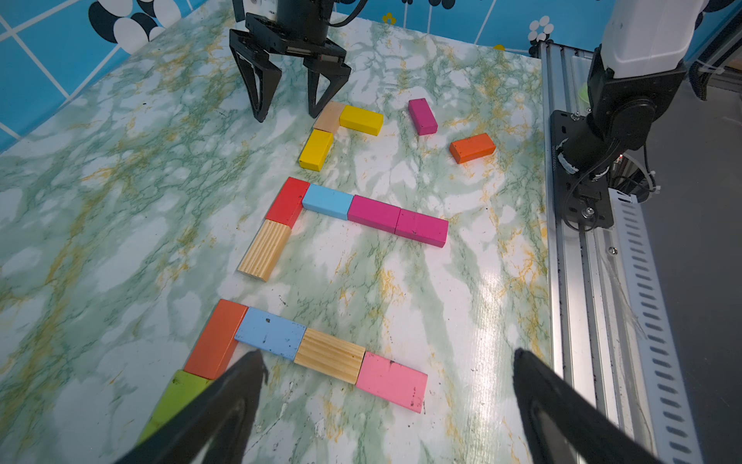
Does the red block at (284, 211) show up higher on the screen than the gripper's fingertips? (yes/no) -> Yes.
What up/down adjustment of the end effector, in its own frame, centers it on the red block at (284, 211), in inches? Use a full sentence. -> The up/down offset of the red block at (284, 211) from the tool axis, in the gripper's own frame, is 1.8 in down.
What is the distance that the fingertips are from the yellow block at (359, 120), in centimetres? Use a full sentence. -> The separation between the fingertips and the yellow block at (359, 120) measures 34.9 cm.
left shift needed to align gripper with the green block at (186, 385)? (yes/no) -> Yes.
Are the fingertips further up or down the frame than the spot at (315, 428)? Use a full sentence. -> In the frame, the fingertips appear further up.
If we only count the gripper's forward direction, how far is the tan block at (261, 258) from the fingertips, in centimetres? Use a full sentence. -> Looking down the gripper's axis, the fingertips are behind the tan block at (261, 258) by 16.8 cm.
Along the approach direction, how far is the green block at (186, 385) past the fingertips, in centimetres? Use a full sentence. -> Counting only the direction the gripper points, the green block at (186, 385) is ahead of the jaw tips by 7.5 cm.
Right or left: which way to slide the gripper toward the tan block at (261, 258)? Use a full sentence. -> Relative to my fingers, the tan block at (261, 258) is on my left.
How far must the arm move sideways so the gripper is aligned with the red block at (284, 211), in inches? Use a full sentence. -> The left/right displacement of the red block at (284, 211) relative to the tool tip is 4.6 in left.
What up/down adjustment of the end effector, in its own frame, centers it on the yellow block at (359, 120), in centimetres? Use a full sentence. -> In the gripper frame, the vertical correction needed to align with the yellow block at (359, 120) is 3.4 cm up.
